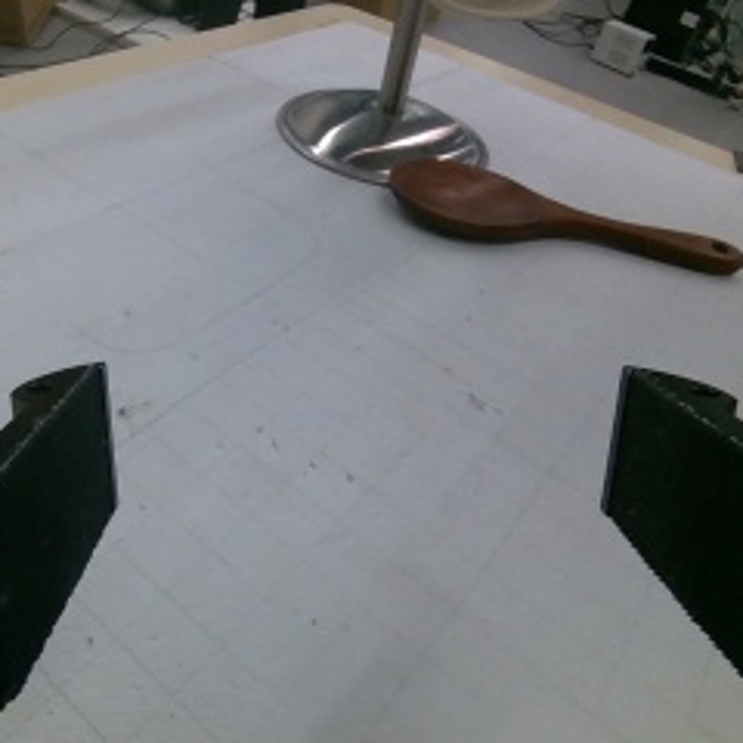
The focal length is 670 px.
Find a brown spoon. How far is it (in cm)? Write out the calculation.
Location: (549, 218)
Endpoints: (392, 182), (737, 269)
Size in pixels = √((737 − 392)² + (269 − 182)²) = 356 px
True size ≈ 20.9 cm
Depth = focal length × true size / size in pixels = 670 × 20.9 / 356 = 39.3 cm
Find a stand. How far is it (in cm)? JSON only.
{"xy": [382, 131], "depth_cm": 45.0}
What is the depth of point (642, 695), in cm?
20.5
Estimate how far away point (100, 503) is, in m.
0.095
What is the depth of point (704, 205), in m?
0.468
